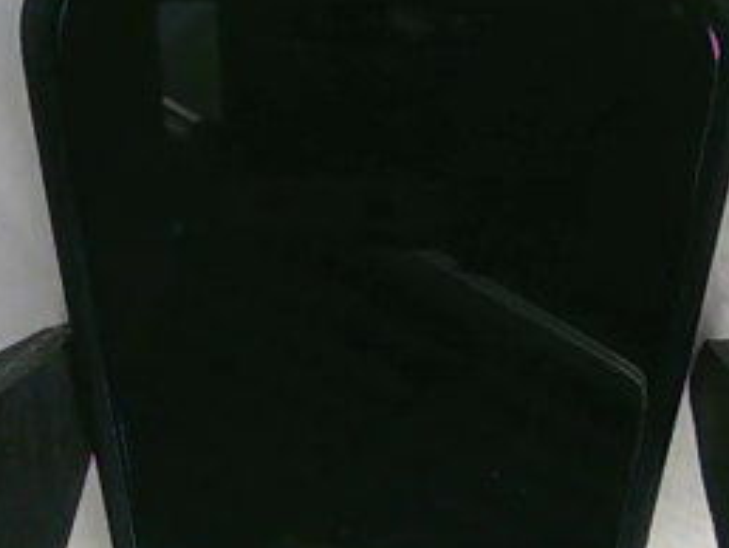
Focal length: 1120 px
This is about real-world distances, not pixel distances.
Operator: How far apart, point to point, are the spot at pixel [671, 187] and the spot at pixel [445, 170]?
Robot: 2.5 centimeters
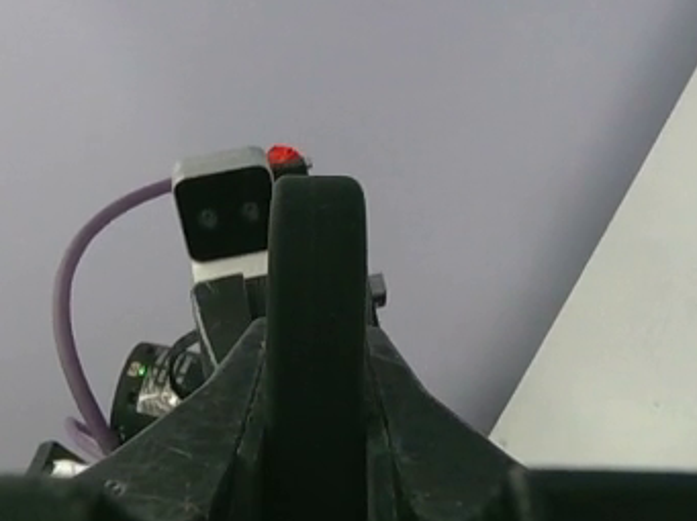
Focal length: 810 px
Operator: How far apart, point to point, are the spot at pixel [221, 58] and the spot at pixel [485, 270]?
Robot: 34.8 centimeters
